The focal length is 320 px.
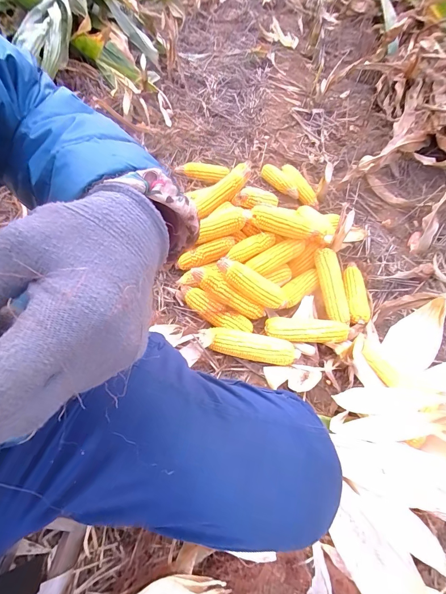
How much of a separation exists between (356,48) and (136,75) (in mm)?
1337

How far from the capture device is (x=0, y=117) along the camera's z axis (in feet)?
0.693

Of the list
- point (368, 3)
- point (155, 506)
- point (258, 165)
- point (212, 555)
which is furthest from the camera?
point (368, 3)

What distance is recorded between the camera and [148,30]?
166.1 centimetres

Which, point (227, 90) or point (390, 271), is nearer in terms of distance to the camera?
point (390, 271)

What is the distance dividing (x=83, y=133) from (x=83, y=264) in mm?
117

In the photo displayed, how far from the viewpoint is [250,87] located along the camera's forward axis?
60.99 inches

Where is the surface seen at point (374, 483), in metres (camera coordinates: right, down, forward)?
(0.262, 0.323, 0.547)

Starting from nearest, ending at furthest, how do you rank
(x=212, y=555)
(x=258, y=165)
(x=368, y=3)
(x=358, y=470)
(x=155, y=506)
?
(x=155, y=506) → (x=212, y=555) → (x=358, y=470) → (x=258, y=165) → (x=368, y=3)

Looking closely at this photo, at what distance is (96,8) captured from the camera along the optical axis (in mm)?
1697

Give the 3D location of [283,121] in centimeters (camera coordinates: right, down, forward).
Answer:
(27.5, -80.2, 143.7)

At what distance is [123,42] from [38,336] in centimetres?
188.4

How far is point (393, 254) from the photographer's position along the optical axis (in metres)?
0.910

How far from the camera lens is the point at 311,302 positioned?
78.9 cm

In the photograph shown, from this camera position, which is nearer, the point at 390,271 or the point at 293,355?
the point at 293,355

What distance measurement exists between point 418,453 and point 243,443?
503 millimetres

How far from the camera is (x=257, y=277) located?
2.384 ft

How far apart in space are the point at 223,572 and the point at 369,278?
743mm

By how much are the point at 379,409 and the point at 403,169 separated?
3.178ft

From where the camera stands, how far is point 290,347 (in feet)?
2.278

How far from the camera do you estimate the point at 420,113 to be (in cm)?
118.3

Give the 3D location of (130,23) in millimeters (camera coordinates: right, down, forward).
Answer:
(-472, -1402, 1615)
